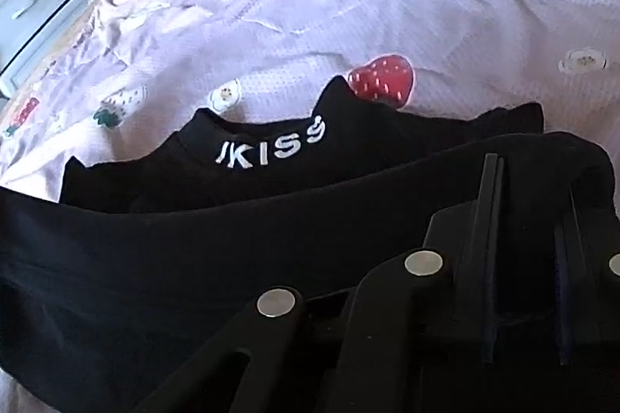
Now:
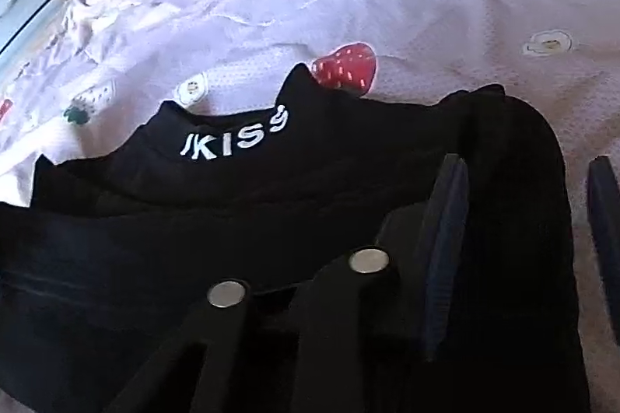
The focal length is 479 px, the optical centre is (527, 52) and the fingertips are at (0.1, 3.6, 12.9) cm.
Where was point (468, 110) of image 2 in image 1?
[507, 127]
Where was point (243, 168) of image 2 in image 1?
[281, 177]
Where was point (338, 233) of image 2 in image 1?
[380, 247]
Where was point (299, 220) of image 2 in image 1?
[341, 233]
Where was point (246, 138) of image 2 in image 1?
[283, 147]
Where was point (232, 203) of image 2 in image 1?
[271, 210]
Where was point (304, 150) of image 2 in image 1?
[342, 161]
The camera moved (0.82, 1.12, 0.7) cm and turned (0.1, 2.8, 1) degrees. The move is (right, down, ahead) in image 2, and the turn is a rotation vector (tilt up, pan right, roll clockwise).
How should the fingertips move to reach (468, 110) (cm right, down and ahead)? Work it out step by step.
In image 1: (507, 127)
Lens distortion: small
Without the rotation = (507, 127) rotated by (-0.1, -2.8, -1) degrees = (485, 129)
Parallax in y = 129 - 110 = 19 px
Pixels from centre = 129 - 52 = 77 px
Depth = (focal length * move down - pixels from centre * move ahead) / parallax = (479 * 1.12 - 77 * 0.7) / 19 = (536.48 - 53.9) / 19 = 482.58 / 19 = 25.4 cm
Right of the camera = (x - centre x) * depth / focal length = (468 - 527) * 25.4 / 479 = -3.1 cm
Down from the camera = (y - centre y) * depth / focal length = (110 - 52) * 25.4 / 479 = 3.1 cm
Offset = (right, down, depth) - fingertips = (-3.1, 3.1, 25.4) - (0.1, 3.6, 12.9) = (-3.2, -0.5, 12.5) cm
Between the fingers? no
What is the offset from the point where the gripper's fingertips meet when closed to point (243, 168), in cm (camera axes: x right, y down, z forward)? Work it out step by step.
In image 1: (281, 177)
Lens distortion: too large to triangulate
Depth ≈ 25.7 cm
Right of the camera ≈ -17.9 cm
Down from the camera ≈ 7.3 cm
Offset = (right, down, depth) - fingertips = (-17.9, 7.3, 25.7) - (0.1, 3.6, 12.9) = (-18.0, 3.7, 12.8) cm
Between the fingers? no
